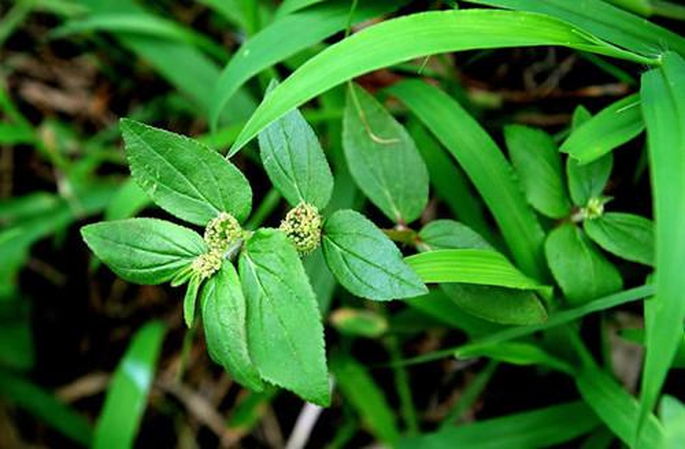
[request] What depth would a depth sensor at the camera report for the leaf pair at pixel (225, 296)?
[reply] ~211 millimetres.
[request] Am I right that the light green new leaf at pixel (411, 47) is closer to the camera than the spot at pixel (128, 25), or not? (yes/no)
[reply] Yes.
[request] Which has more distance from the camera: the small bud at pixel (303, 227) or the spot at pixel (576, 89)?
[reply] The spot at pixel (576, 89).
